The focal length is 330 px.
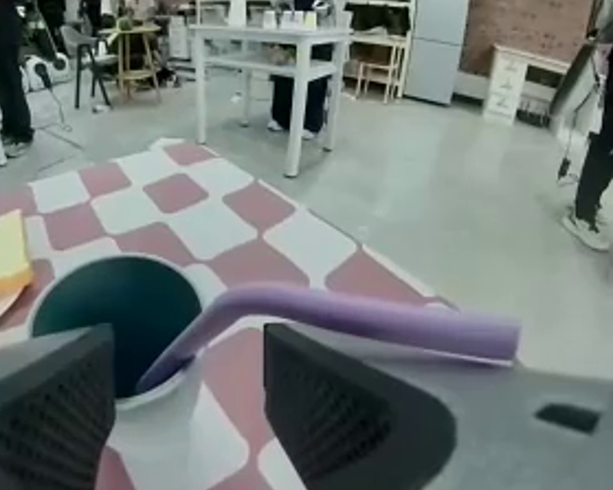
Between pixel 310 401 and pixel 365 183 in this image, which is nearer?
pixel 310 401

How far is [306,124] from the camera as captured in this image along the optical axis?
2.295 m

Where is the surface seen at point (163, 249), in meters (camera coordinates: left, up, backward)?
(0.151, -0.009, -0.338)

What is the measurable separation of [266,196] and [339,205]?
4.381ft

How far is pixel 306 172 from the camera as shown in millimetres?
1942

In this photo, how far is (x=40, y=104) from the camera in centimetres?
216.4

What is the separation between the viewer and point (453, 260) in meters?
1.571

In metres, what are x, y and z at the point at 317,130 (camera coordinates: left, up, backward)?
(-0.106, 0.811, -2.364)

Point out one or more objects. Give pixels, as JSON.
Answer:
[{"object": "purple bent straw", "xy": [354, 326]}]

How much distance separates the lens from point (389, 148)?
95.68 inches

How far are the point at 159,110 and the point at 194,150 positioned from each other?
2302 mm

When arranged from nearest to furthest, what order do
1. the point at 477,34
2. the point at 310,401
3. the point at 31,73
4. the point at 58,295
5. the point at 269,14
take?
1. the point at 310,401
2. the point at 58,295
3. the point at 269,14
4. the point at 31,73
5. the point at 477,34

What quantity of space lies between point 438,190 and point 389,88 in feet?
6.783

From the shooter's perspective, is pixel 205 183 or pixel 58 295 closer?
pixel 58 295

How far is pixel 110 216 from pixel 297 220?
9.07 inches

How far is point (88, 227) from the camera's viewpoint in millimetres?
333

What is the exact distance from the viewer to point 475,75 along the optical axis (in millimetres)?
3675

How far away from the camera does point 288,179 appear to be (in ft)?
6.097
